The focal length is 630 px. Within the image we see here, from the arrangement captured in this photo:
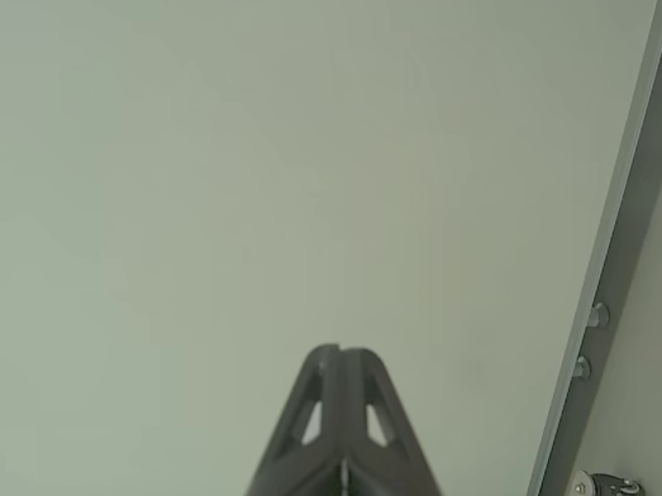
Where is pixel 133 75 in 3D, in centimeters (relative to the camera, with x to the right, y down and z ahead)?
(-19.6, -17.0, 63.3)

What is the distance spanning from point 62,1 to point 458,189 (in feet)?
1.461

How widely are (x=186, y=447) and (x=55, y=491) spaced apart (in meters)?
0.199

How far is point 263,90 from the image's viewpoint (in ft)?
2.149

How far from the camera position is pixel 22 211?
2.185 ft

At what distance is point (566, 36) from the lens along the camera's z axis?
0.665 metres

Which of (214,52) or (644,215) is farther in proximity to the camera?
(644,215)

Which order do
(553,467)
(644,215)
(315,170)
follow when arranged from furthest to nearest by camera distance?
(553,467) > (644,215) > (315,170)

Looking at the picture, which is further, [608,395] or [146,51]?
[608,395]

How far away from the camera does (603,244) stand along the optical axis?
2.530ft

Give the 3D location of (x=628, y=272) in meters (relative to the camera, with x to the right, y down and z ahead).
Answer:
(0.396, 0.034, 0.833)

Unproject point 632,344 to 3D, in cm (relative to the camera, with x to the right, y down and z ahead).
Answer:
(40.0, 13.0, 82.1)

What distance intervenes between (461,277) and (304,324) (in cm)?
20.3

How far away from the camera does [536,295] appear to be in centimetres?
79.5

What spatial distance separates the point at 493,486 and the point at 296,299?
1.512 feet

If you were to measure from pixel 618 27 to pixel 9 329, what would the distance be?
0.749 meters

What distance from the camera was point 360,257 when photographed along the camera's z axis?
0.743 m

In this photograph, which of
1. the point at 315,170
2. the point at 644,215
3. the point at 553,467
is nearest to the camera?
the point at 315,170

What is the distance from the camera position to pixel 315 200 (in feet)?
2.327

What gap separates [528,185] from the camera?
0.729 meters

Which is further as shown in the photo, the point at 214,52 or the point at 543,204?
the point at 543,204

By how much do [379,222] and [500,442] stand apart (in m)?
0.407

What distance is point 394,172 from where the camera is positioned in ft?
2.314
